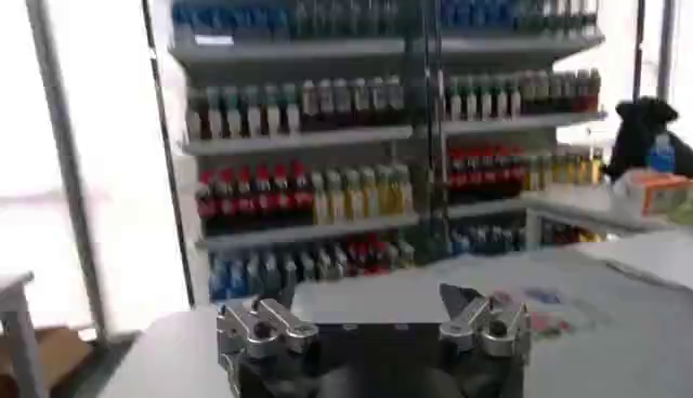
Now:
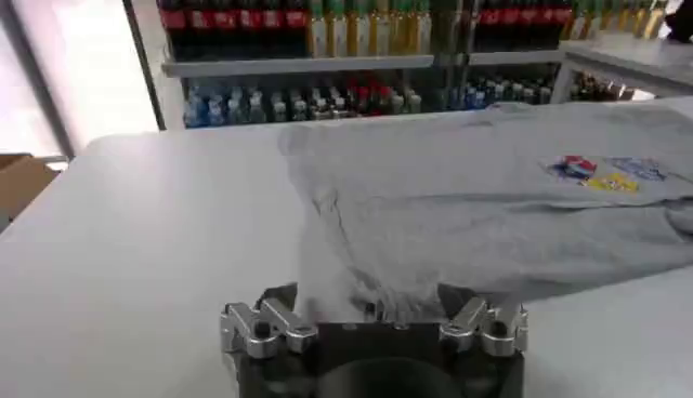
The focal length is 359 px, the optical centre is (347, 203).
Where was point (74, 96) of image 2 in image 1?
[114, 270]
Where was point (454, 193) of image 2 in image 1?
hidden
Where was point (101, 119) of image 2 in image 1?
[133, 288]
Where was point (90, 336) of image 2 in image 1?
out of view
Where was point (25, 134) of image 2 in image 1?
[65, 307]
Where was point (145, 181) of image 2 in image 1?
[191, 345]
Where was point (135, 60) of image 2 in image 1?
[173, 238]
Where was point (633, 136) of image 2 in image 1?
[558, 278]
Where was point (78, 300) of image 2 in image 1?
out of view
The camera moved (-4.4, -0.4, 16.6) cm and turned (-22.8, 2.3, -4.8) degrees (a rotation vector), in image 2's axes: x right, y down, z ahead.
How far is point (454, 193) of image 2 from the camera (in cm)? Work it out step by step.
In image 1: hidden, so can't triangulate
Depth by eye ≈ 35.3 cm
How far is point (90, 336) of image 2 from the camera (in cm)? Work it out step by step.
In image 1: out of view, so can't triangulate
Depth by eye ≈ 21.2 cm
